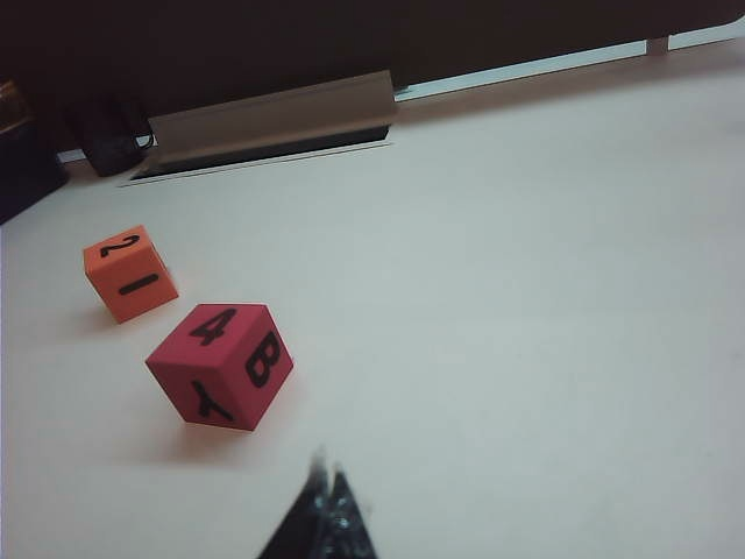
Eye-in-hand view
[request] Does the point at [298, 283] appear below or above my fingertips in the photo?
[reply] above
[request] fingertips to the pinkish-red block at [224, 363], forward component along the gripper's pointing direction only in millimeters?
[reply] 147 mm
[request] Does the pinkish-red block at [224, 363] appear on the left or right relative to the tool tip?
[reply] left
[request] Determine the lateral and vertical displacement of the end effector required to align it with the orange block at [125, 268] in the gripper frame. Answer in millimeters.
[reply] left 194 mm and down 127 mm
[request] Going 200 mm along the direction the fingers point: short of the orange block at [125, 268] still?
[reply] yes
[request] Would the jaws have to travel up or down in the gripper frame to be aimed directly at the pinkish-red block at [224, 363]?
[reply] down
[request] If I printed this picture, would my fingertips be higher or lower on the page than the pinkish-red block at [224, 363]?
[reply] lower
